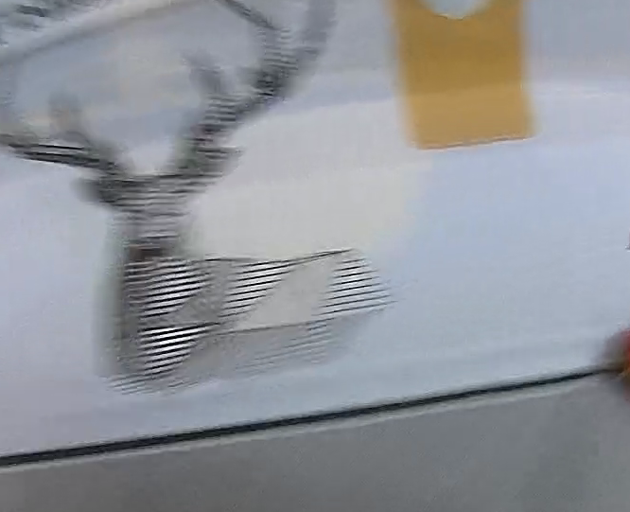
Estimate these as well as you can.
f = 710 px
- Measured from the camera, is the spot at (341, 469) farther than the white printed cloth at (274, 203)?
A. No B. Yes
- A
- Estimate depth: the spot at (423, 30).
A. 121.2 cm B. 61.0 cm C. 30.7 cm D. 15.4 cm
- C
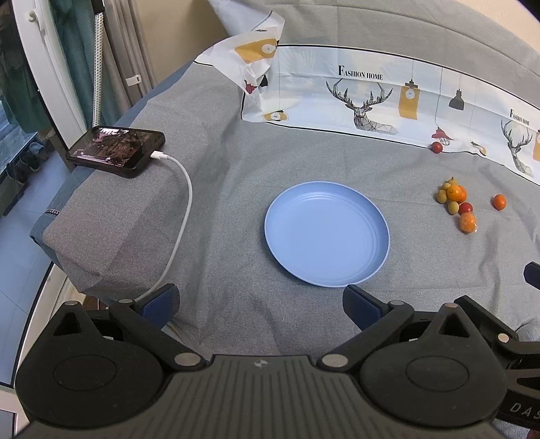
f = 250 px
- Measured from the camera, is the empty blue plate at (326, 233) farther than the printed cloth at (371, 95)?
A. No B. Yes
- A
- Estimate depth: the spot at (102, 234).
A. 11.8 cm B. 22.1 cm
- B
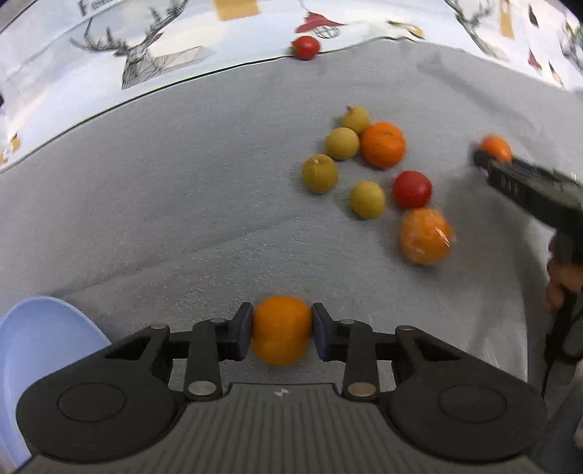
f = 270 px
- Measured from the camera, is the spot at (471, 358) farther than the red tomato at (411, 190)?
A. No B. Yes
- A
- Estimate depth: the spot at (179, 461).
A. 6.4 cm B. 3.5 cm
- B
